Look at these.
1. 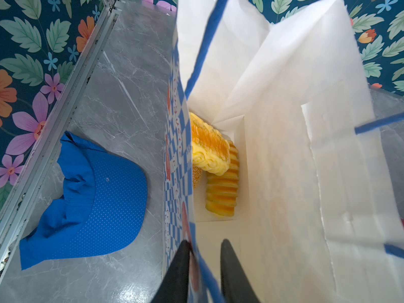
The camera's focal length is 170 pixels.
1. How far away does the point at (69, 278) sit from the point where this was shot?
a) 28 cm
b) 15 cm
a
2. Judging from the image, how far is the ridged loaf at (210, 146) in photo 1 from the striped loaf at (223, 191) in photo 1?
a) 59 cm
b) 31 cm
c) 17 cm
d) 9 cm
d
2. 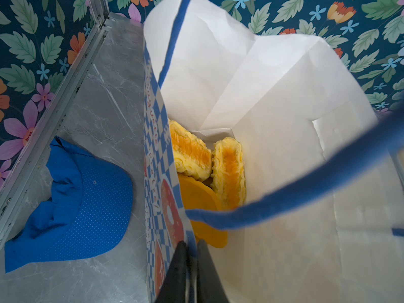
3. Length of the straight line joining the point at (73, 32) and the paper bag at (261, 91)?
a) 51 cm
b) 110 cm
a
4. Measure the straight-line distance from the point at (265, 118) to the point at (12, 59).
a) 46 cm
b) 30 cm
a
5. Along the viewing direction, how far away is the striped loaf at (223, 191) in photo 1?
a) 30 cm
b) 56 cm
a
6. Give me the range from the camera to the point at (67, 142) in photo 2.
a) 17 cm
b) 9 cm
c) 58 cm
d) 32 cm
d
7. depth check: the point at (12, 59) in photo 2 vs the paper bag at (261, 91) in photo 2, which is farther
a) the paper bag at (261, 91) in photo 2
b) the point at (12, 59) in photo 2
b
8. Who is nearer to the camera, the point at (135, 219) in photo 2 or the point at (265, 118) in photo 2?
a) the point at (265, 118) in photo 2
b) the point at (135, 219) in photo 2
a
